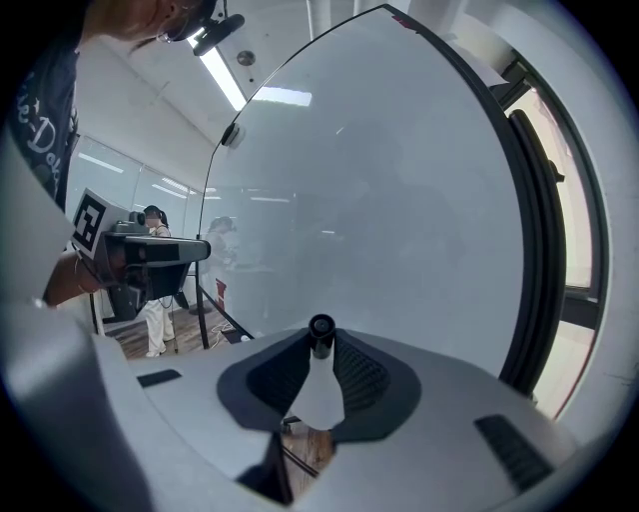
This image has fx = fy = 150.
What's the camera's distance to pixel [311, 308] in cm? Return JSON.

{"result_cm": 20}

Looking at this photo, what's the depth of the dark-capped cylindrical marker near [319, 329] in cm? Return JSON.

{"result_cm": 10}

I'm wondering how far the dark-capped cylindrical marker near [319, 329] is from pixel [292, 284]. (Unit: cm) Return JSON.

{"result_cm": 13}

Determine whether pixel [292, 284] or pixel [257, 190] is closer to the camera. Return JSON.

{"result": "pixel [292, 284]"}

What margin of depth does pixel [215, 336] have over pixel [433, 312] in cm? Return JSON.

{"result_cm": 164}

